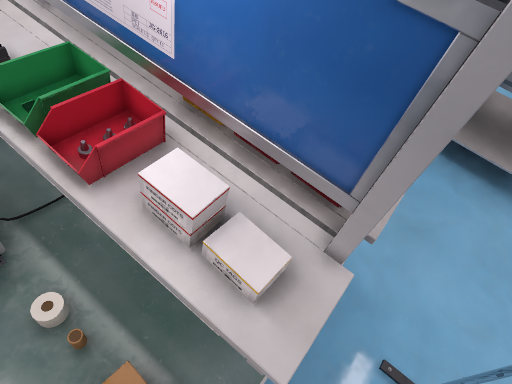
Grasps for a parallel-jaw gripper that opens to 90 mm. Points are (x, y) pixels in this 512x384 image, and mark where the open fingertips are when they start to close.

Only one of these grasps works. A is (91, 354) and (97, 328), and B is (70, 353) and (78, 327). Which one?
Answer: B

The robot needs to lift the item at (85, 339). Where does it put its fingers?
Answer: [[67, 349], [89, 331]]

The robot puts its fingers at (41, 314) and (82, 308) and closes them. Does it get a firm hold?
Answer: No

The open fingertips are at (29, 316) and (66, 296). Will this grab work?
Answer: Yes

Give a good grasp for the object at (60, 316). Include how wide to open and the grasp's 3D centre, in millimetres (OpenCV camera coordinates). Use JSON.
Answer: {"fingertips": [[32, 325], [69, 297]], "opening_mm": 89, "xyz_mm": [-483, 281, 794]}

